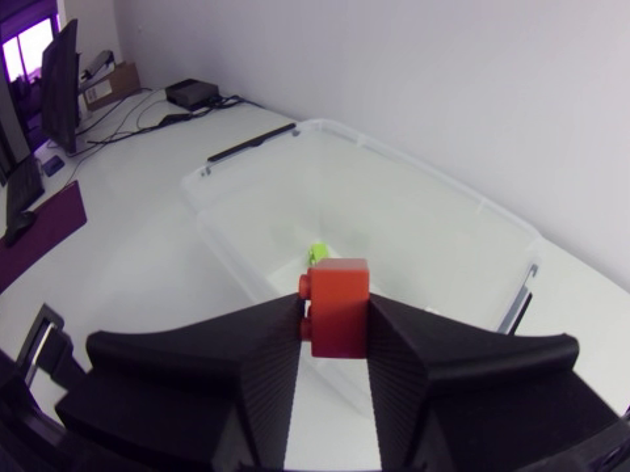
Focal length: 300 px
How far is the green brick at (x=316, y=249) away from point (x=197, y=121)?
63.5 cm.
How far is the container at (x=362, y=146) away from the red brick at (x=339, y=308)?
24.0 cm.
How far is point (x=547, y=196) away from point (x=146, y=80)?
208.3 cm.
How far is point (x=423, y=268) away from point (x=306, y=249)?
18.0 cm.
